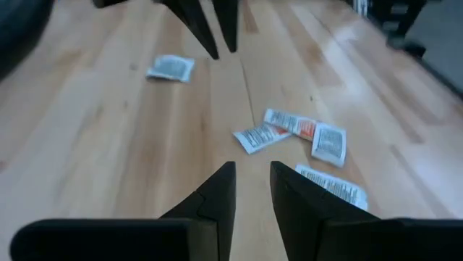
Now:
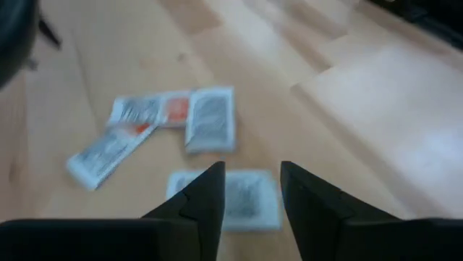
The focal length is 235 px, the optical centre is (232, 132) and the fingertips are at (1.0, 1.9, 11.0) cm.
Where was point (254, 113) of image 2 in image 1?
[359, 151]
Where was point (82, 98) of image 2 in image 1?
[245, 100]
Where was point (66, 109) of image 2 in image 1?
[235, 103]
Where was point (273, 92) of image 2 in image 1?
[375, 143]
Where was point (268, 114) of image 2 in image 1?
[368, 155]
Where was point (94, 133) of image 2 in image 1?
[251, 123]
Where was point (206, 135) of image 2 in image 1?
[328, 151]
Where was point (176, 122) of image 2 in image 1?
[305, 136]
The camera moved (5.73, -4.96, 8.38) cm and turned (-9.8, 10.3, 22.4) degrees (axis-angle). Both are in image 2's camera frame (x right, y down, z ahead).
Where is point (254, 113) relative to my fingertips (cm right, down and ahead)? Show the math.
Match in image 1: (359, 151)
Lens distortion: small
Corrected for the turn = (359, 151) rotated by (9.8, -10.3, -22.4) degrees = (302, 73)
Parallax in x = 302 - 254 = 48 px
Pixels from centre = 302 - 232 = 70 px
Depth = (focal length * move right - pixels from centre * move ahead) / parallax = (235 * 5.73 - 70 * 8.38) / 48 = (1346.55 - 586.6) / 48 = 759.95 / 48 = 15.8 cm
Right of the camera = (x - centre x) * depth / focal length = (254 - 232) * 15.8 / 235 = 1.5 cm
Down from the camera = (y - centre y) * depth / focal length = (113 - 132) * 15.8 / 235 = -1.3 cm
From the fingertips = (right, down, depth) - fingertips = (1.5, -1.3, 15.8) - (1.0, 1.9, 11.0) = (0.5, -3.2, 4.8) cm
Between the fingers? no
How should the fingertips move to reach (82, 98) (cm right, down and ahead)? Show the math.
Match in image 1: (245, 100)
Lens distortion: small
Corrected for the turn = (245, 100) rotated by (9.8, -10.3, -22.4) degrees = (181, 64)
Parallax in x = 181 - 82 = 99 px
Pixels from centre = 181 - 232 = -51 px
Depth = (focal length * move right - pixels from centre * move ahead) / parallax = (235 * 5.73 - (-51) * 8.38) / 99 = (1346.55 - (-427.38)) / 99 = 1773.93 / 99 = 17.9 cm
Right of the camera ≈ -11.6 cm
Down from the camera ≈ -2.7 cm
From the fingertips = (right, down, depth) - fingertips = (-11.6, -2.7, 17.9) - (1.0, 1.9, 11.0) = (-12.6, -4.6, 6.9) cm
Between the fingers? no
